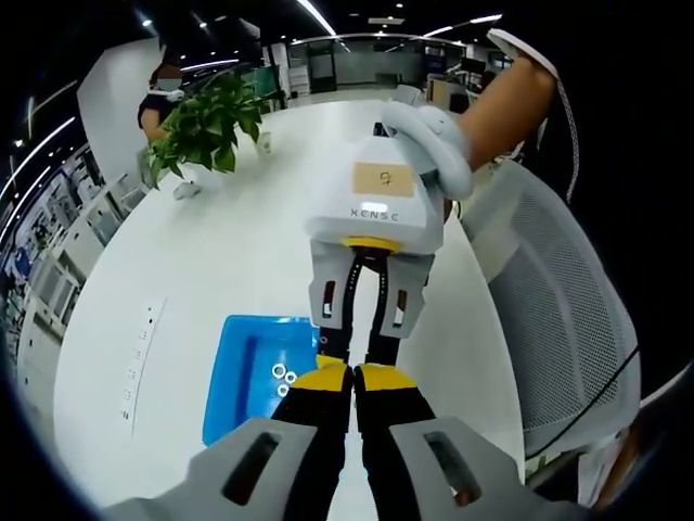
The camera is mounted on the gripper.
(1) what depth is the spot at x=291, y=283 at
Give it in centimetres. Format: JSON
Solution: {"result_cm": 34.1}
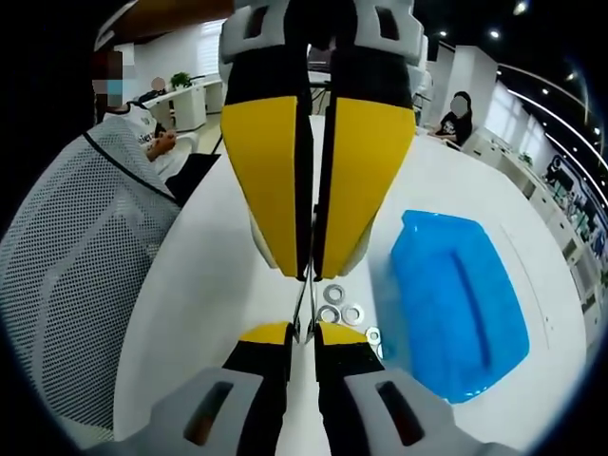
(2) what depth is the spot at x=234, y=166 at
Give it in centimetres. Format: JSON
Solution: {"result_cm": 4.5}
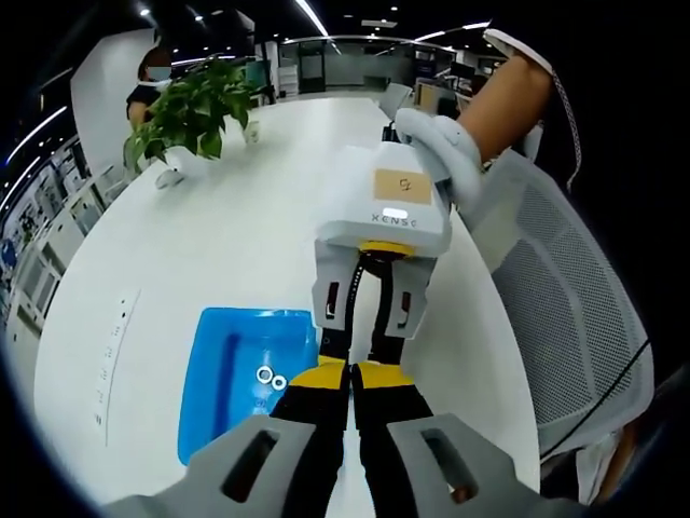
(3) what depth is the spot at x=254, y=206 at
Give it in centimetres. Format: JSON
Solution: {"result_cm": 40.3}
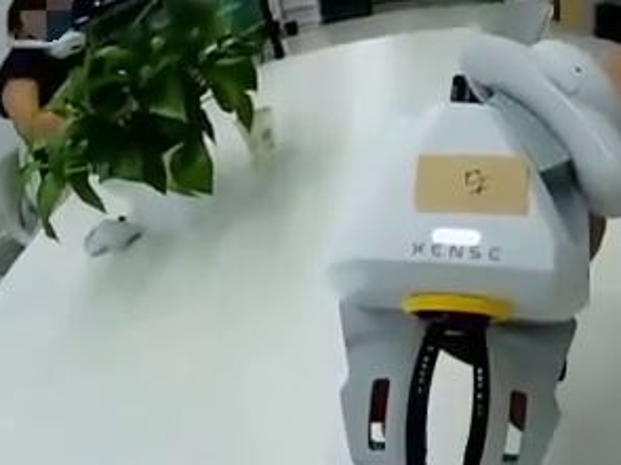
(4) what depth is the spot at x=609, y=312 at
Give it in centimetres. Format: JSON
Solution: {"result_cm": 31.6}
